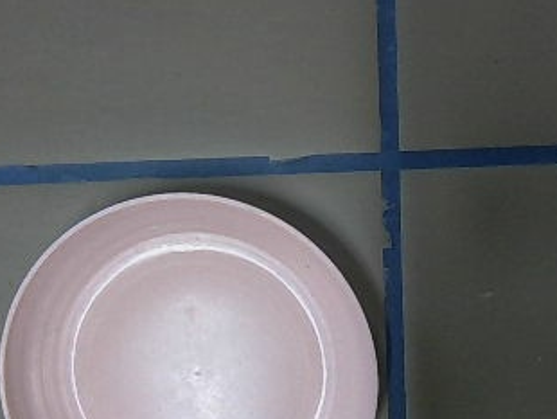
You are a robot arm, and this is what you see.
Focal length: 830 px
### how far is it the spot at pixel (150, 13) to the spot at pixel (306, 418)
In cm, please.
23.6 cm.

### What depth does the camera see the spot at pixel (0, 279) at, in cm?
48.4 cm.

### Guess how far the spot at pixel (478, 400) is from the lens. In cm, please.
45.6 cm.

